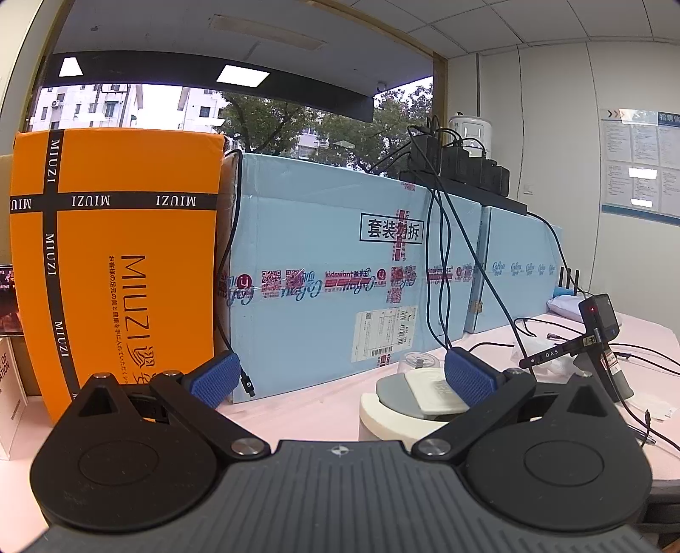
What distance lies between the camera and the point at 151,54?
236.0 cm

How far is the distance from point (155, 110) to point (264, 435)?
368.8 centimetres

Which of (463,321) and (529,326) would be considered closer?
(463,321)

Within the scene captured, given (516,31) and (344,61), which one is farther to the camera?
(344,61)

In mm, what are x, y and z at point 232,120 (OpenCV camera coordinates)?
(-1285, -1877, 3303)

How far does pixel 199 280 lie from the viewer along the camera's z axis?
0.276 m

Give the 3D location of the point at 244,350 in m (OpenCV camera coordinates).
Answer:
(-0.107, 0.080, 0.336)

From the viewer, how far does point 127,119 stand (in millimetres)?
2527

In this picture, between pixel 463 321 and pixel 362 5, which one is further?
pixel 362 5

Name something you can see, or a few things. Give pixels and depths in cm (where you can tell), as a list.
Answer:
- container [383, 419]
- small clear glass jar [419, 362]
- orange box [115, 264]: 22.2 cm
- pink table [323, 409]: 36.0 cm
- long pale blue box [340, 289]: 40.5 cm

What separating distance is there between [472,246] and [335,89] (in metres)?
3.903

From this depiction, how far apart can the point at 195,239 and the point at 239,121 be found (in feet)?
12.317

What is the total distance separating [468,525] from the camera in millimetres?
38

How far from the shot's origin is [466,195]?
0.567 meters

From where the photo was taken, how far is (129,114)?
99.47 inches

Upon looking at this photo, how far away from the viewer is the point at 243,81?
317.7 centimetres

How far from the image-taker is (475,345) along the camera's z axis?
587 mm

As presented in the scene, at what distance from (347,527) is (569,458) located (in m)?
0.048
